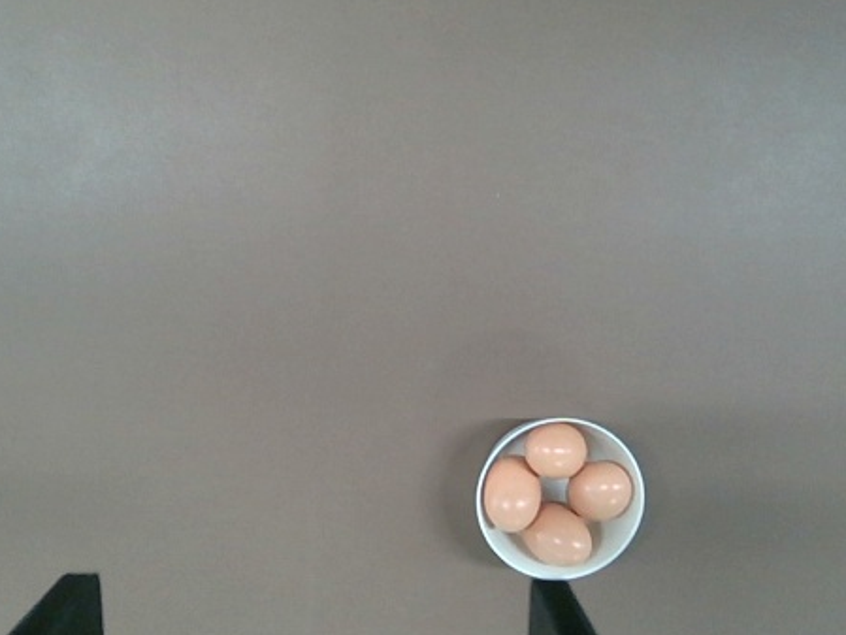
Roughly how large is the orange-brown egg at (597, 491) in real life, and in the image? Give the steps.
Physical span ≈ 4.4 cm
Opposite edges: (568, 491), (632, 491)
Apparent span = 632 - 568 = 64 px
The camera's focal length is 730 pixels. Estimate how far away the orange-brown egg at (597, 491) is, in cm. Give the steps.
Distance from the camera = focal length * physical span / apparent span = 730 * 4.4 / 64 = 50.2 cm
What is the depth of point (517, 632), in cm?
57.5
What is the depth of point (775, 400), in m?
0.551
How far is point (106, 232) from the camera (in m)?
0.544
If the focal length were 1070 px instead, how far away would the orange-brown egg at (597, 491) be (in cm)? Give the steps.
Distance from the camera = focal length * physical span / apparent span = 1070 * 4.4 / 64 = 73.6 cm
